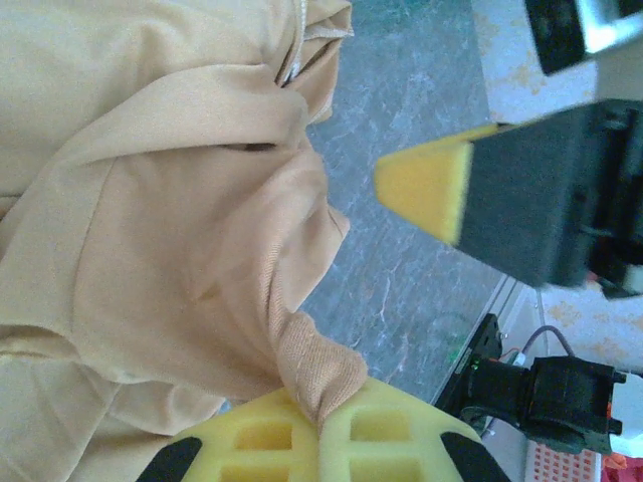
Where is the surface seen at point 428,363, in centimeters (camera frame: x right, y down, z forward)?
(11.7, 12.7, 41.3)

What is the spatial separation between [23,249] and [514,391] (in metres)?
0.456

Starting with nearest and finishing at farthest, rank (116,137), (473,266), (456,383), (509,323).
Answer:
(116,137)
(456,383)
(473,266)
(509,323)

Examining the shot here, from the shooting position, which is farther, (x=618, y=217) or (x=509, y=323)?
(x=509, y=323)

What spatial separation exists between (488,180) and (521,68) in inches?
20.96

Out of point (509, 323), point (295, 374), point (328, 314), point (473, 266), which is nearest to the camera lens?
point (295, 374)

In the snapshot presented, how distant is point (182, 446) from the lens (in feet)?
0.206

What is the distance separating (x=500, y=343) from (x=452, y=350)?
0.137 m

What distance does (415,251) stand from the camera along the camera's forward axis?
15.34 inches

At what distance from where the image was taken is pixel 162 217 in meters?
0.133

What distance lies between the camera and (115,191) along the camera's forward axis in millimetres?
134

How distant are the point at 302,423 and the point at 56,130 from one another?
128 mm

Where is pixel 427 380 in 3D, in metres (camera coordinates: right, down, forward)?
(0.116, 0.145, 0.412)

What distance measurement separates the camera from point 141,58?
0.141 meters

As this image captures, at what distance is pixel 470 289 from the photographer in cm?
49.0

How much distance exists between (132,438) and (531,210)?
190mm

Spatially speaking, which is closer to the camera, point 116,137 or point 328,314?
point 116,137

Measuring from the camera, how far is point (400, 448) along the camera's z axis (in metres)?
0.060

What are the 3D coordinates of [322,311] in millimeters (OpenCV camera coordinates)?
(4, 51, 291)

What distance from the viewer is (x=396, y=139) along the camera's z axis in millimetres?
360

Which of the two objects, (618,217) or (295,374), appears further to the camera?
(618,217)

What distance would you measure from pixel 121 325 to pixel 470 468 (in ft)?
0.371

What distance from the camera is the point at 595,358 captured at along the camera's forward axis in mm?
708
